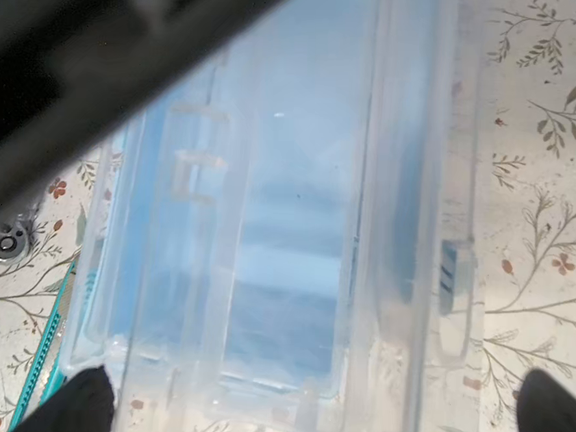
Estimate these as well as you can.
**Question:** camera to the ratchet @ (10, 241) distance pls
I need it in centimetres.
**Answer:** Approx. 37.3 centimetres.

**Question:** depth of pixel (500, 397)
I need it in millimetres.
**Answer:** Approx. 278 millimetres.

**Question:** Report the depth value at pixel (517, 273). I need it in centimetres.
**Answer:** Approx. 27.7 centimetres.

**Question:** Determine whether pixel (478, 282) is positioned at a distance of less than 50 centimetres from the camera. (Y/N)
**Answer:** Y.

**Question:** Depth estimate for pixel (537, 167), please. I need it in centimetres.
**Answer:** Approx. 27.5 centimetres.

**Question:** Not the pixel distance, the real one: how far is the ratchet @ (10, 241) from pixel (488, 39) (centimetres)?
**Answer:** Approx. 39.7 centimetres.

